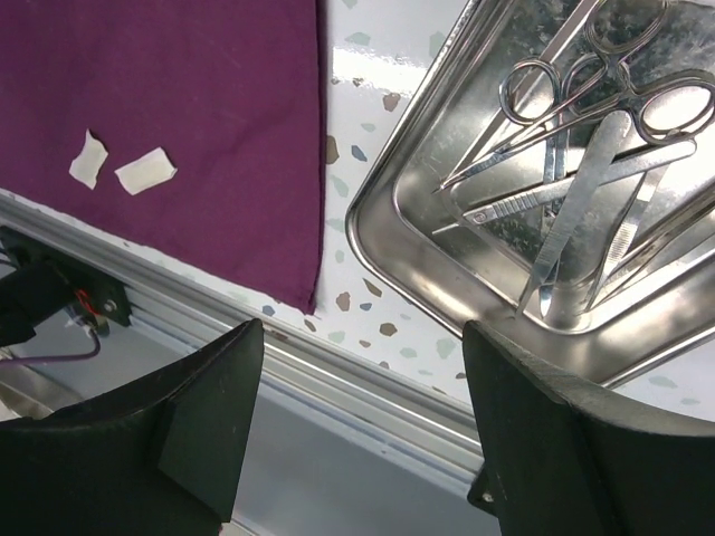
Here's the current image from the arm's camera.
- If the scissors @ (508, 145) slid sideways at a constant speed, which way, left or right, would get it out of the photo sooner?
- Right
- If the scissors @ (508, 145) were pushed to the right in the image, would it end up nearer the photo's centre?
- No
